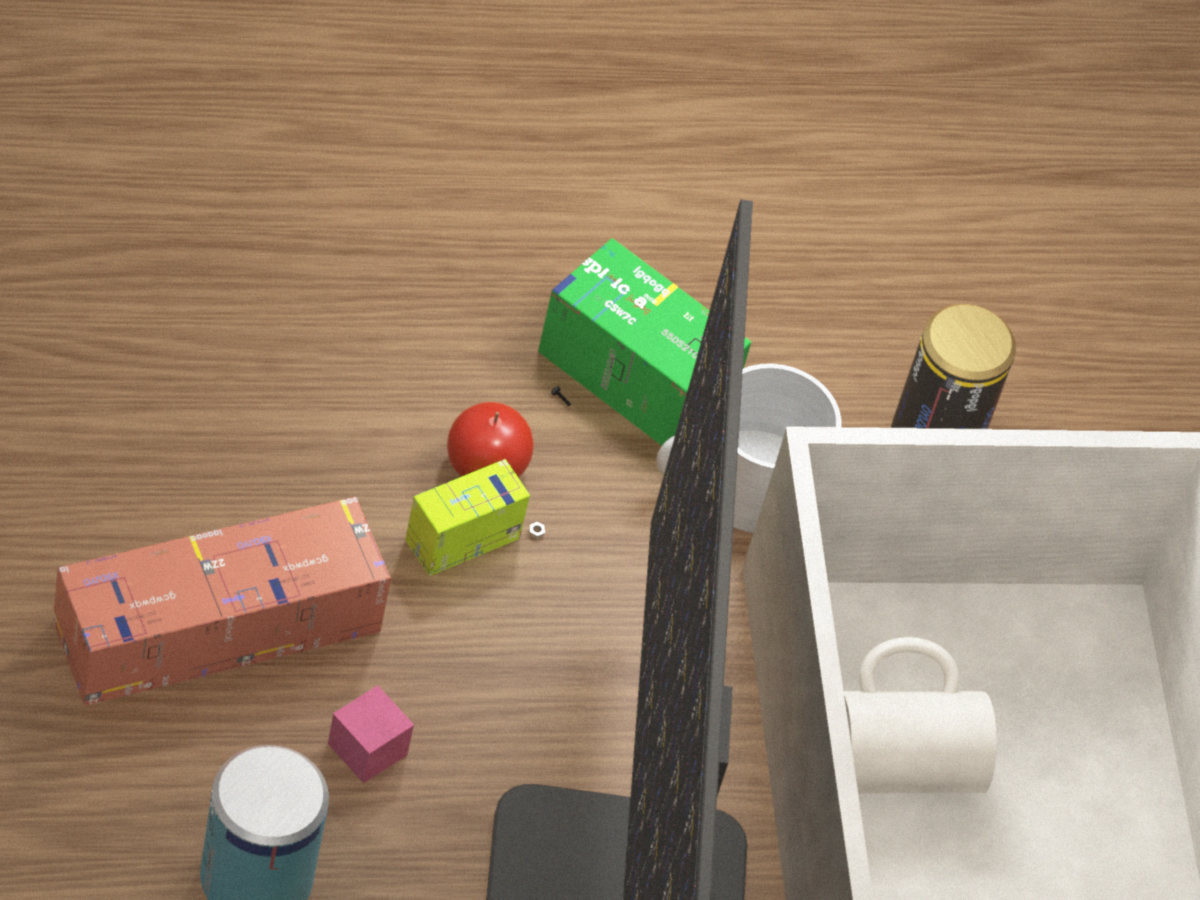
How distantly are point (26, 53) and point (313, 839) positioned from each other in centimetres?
75.0

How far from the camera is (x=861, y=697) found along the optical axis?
2.961 metres

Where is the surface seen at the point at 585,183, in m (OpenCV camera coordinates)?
(-0.011, -0.197, 3.272)

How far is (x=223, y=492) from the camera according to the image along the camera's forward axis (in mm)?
3063

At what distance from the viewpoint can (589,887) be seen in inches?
114.58

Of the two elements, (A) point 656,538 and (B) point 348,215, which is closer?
(A) point 656,538

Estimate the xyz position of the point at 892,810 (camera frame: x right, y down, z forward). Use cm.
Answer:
(19.8, 24.3, 298.9)

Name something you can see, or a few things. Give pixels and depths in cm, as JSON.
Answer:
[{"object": "can", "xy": [264, 826], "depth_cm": 278.5}]

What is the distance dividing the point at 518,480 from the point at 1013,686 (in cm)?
37.1

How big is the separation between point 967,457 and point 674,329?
0.251 meters

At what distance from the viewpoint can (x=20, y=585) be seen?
2.993 meters

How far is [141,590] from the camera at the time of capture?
2925mm

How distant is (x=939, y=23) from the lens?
3418mm

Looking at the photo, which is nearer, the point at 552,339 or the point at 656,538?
the point at 656,538

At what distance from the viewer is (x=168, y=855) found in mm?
2889

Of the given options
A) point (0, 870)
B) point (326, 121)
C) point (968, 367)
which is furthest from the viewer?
point (326, 121)

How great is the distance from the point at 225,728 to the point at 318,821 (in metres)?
0.179

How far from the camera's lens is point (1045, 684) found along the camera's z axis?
3.068 m
